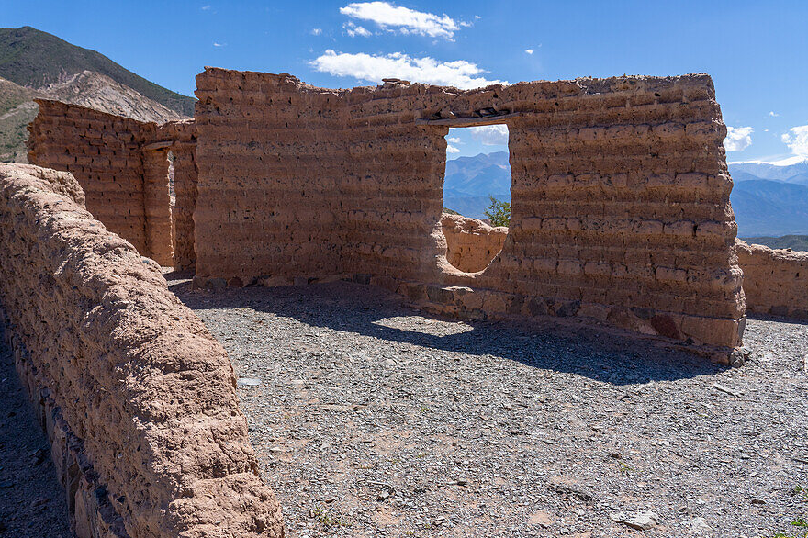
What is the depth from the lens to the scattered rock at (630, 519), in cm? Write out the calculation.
Edge pixels: (611, 519), (656, 516)
Actual size parallel to the image plane ~ 29.9 cm
Size in pixels = sqrt((656 - 611)**2 + (519 - 516)**2) = 45 px
Focal length ~ 590 px
Distance from the camera = focal length * actual size / size in pixels = 590 * 29.9 / 45 = 392.0 cm
